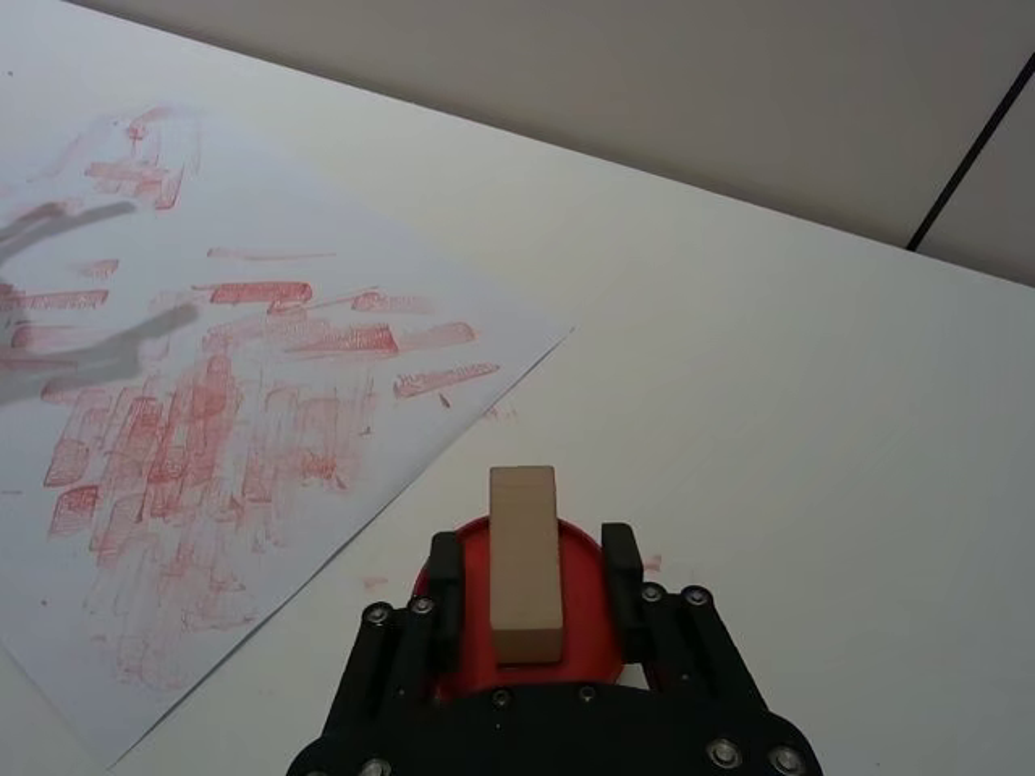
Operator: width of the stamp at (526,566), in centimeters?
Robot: 1.7 centimeters
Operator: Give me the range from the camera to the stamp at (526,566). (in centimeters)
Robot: 15.3 centimeters
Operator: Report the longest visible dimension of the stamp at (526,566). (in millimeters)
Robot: 48 millimeters
